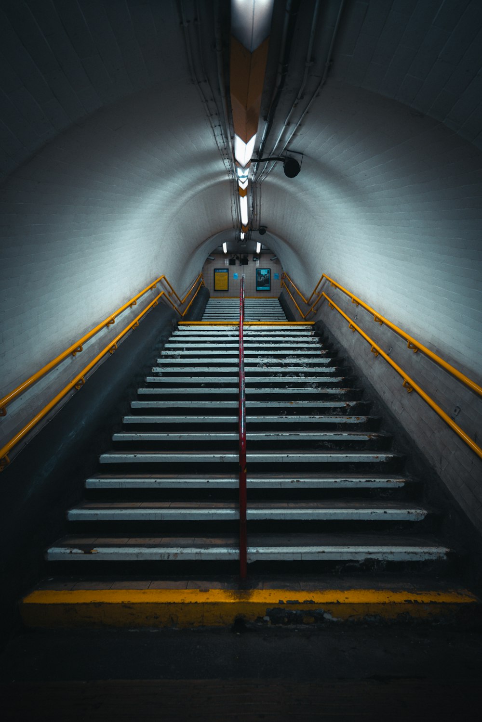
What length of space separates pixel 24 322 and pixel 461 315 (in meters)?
3.52

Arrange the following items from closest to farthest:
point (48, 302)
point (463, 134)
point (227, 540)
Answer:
point (463, 134) → point (227, 540) → point (48, 302)

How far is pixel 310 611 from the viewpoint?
1.86 metres

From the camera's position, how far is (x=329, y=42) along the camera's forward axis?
2.00 m

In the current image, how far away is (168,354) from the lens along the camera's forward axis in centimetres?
481

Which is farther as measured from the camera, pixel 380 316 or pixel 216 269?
pixel 216 269

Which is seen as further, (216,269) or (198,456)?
(216,269)

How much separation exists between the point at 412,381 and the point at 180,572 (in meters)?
2.57

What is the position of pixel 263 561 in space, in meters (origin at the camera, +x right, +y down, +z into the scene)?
(0.16, 1.41, 2.12)

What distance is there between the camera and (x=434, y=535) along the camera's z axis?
7.68 ft

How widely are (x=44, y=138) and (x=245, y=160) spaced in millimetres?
2900

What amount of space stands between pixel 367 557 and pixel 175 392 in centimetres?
260

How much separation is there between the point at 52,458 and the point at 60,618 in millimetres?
1058

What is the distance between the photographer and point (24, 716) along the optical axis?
143 centimetres

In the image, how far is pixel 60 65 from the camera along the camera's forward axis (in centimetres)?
164

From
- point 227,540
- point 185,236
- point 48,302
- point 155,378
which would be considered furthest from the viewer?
point 185,236

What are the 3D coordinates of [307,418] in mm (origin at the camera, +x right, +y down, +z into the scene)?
(724, 629, 3295)

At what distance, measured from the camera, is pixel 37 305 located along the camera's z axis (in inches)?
100

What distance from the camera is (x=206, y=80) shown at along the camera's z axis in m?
2.47

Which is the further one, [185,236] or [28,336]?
[185,236]

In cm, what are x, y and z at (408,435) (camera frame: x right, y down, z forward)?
(163, 73, 294)

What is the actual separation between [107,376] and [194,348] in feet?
6.31

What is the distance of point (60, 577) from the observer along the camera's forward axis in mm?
2115
